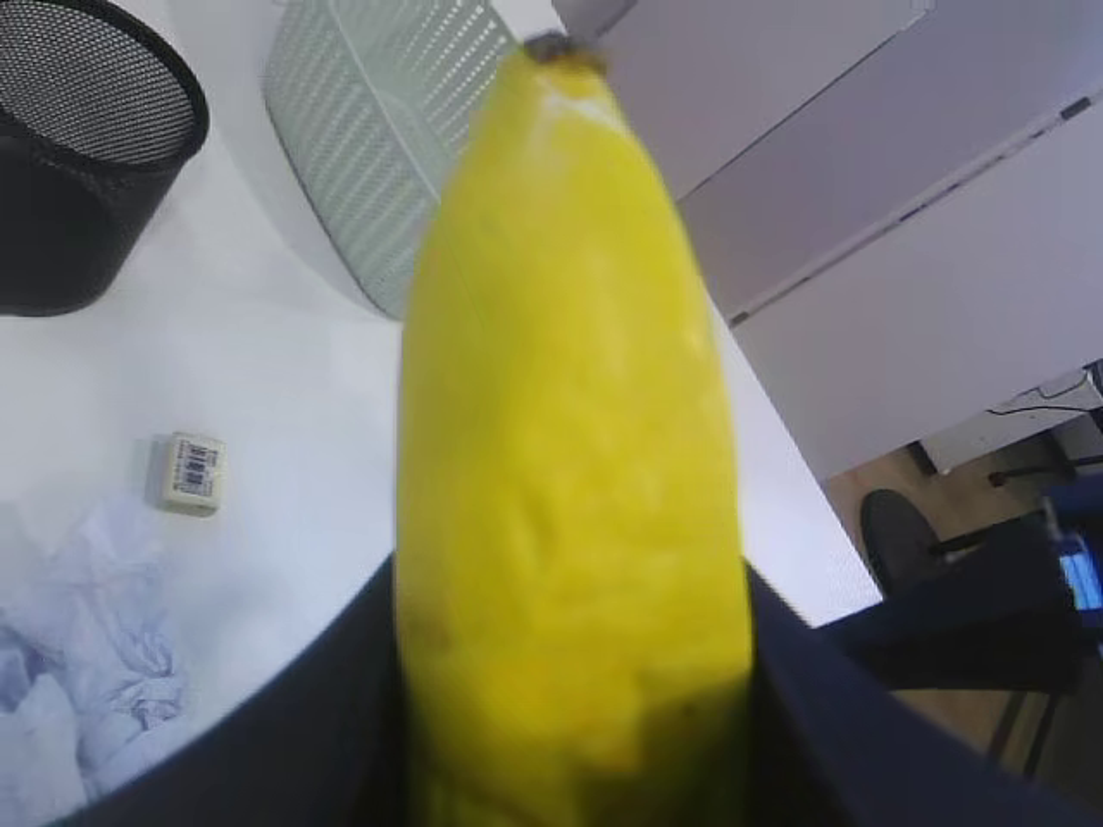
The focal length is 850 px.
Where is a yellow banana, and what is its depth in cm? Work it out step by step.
Pixel: (573, 586)
Edge pixels: (400, 431), (729, 431)
Span in the image = 729 - 400 = 329 px
True span ≈ 3.3 cm
Depth = focal length * true span / span in the image = 850 * 3.3 / 329 = 8.5 cm
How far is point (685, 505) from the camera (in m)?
0.081
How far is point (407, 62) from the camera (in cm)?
56.1
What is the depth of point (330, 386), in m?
0.434
